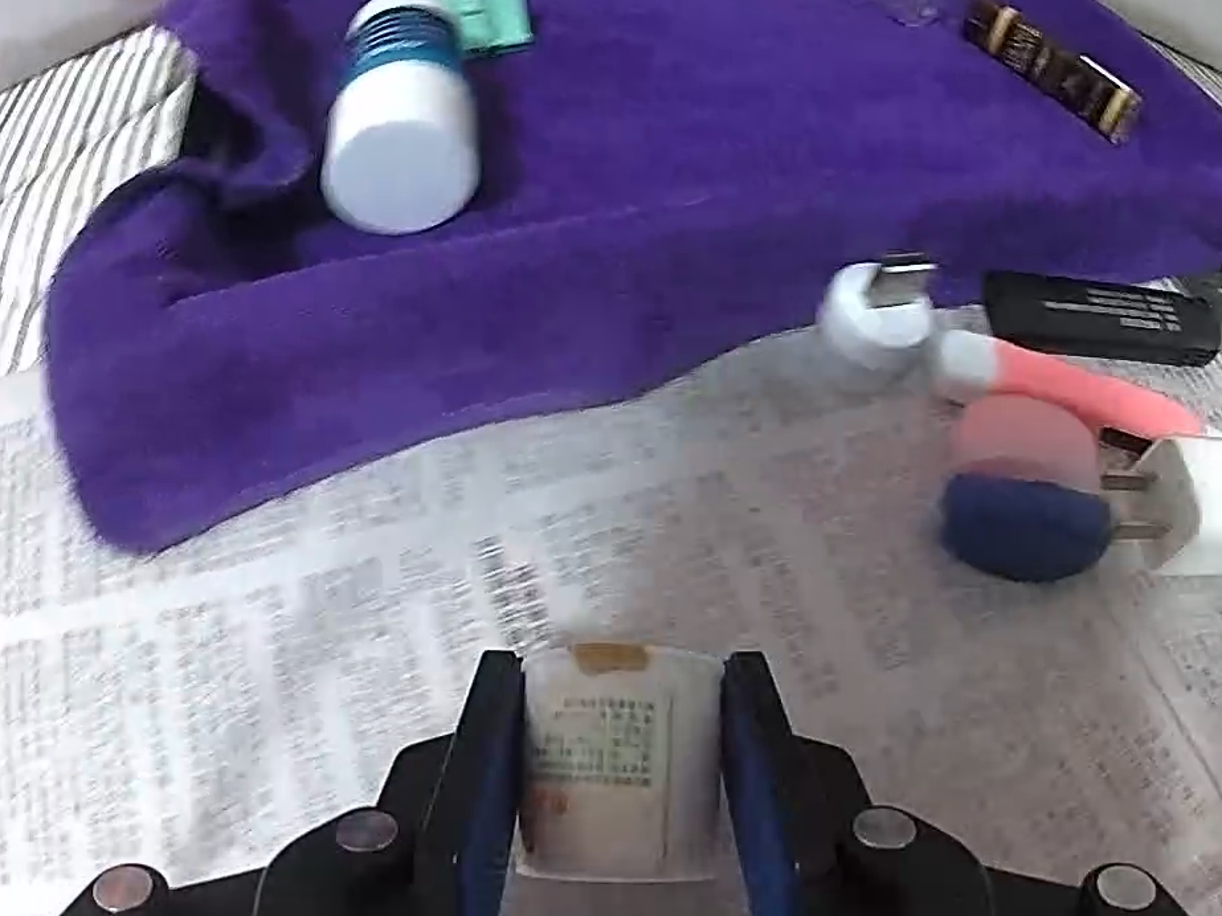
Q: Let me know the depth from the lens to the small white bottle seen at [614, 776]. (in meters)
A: Around 0.096 meters
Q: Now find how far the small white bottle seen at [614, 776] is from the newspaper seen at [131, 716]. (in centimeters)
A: Around 9.9 centimeters
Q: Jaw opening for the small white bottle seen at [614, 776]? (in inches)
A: Around 1.0 inches
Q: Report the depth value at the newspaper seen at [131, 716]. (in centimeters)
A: Around 13.0 centimeters
